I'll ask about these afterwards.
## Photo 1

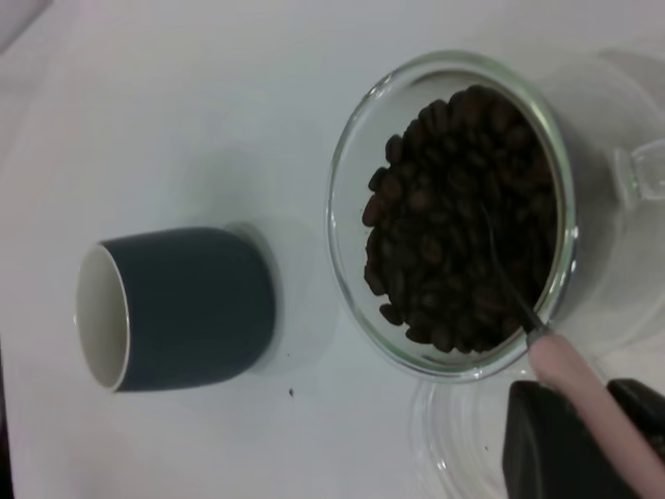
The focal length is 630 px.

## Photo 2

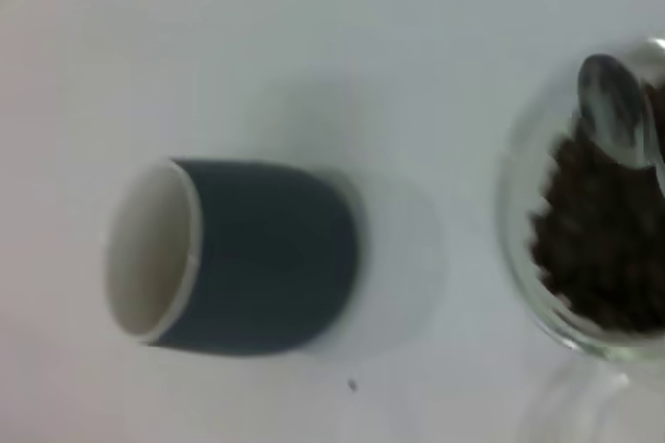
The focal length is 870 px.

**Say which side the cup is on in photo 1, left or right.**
Left

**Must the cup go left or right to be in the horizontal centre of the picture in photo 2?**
Right

